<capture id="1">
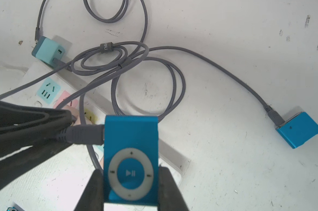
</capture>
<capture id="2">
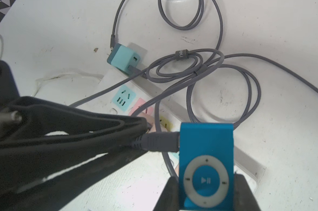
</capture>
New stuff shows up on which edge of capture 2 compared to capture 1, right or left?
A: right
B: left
B
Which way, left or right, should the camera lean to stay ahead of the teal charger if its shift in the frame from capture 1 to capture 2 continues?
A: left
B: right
B
